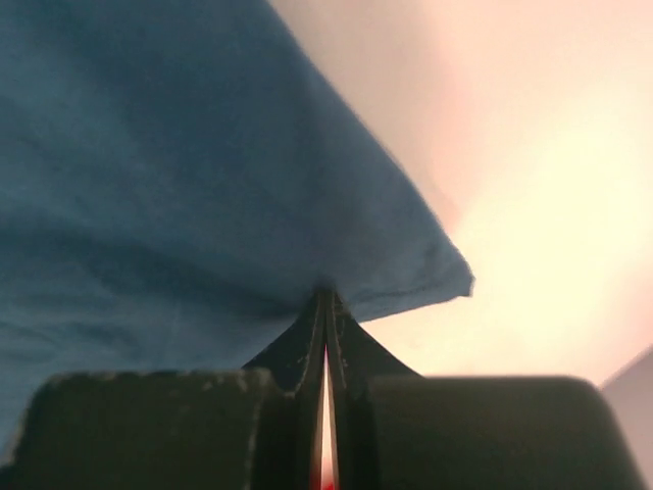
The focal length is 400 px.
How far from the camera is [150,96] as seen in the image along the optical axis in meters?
0.097

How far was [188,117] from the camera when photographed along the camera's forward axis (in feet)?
0.337

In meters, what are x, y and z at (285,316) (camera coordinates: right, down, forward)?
(-0.016, 0.025, 0.147)

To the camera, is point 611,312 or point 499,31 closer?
point 499,31

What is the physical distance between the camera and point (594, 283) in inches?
9.72

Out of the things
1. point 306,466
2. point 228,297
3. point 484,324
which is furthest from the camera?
point 484,324

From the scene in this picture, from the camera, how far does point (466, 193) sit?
0.155 meters

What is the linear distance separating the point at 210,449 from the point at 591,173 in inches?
8.07

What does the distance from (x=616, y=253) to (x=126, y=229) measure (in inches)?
10.39

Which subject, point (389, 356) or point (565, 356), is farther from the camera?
point (565, 356)

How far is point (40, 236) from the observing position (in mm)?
108

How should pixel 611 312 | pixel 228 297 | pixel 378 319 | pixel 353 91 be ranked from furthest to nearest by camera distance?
pixel 611 312 → pixel 378 319 → pixel 228 297 → pixel 353 91

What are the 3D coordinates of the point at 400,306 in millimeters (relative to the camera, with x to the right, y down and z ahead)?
(32, 26, 178)

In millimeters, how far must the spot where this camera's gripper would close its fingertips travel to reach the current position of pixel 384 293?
28

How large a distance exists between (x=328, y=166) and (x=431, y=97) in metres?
0.039

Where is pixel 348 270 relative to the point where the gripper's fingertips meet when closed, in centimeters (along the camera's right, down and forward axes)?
(0.9, -1.0, -0.3)

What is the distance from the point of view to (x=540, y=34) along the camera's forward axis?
0.125 meters

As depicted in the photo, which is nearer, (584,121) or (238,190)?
(238,190)

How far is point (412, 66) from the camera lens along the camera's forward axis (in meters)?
0.115

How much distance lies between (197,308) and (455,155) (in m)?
0.106

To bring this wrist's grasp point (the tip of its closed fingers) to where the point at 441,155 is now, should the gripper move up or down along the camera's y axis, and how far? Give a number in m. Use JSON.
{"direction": "up", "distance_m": 0.050}

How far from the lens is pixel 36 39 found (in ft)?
0.278

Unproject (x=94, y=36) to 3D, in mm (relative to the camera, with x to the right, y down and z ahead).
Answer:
(-52, -47, 86)

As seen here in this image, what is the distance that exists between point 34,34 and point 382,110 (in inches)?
3.43

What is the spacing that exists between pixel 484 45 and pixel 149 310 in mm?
137

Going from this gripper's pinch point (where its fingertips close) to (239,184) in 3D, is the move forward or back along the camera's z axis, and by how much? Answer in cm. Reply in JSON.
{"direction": "back", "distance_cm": 3.3}

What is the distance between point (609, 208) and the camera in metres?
0.204
